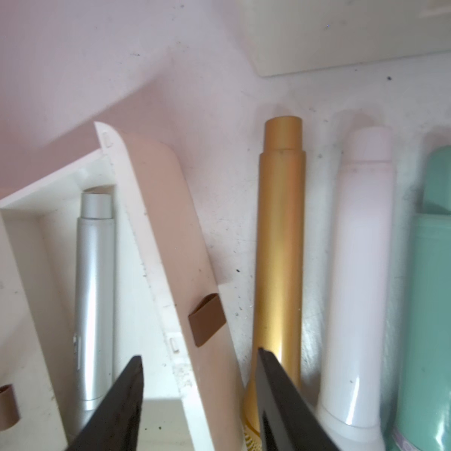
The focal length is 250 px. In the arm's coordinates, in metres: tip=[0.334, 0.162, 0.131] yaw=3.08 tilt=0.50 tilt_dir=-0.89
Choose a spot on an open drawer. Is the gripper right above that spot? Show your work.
Open drawer: at (162, 218)
Going straight down, the gripper lands at: (252, 275)
Error right in the picture ≈ -0.049 m
Error up in the picture ≈ 0.047 m
Picture right, in the arm's axes = (cos(yaw), sin(yaw)) = (cos(3.08), sin(3.08)) = (-0.998, 0.062)
Picture up, in the arm's axes = (-sin(yaw), cos(yaw)) = (-0.062, -0.998)
Move = error right × picture right + error up × picture up = -0.049 × (-0.998, 0.062) + 0.047 × (-0.062, -0.998) = (0.046, -0.050) m
Target = tip + move = (0.334, 0.162) + (0.046, -0.050) = (0.380, 0.112) m
Distance to move = √(0.046² + (-0.050)²) = 0.068 m
Lined up (within 0.02 m)? 0.068 ≥ 0.02, so no
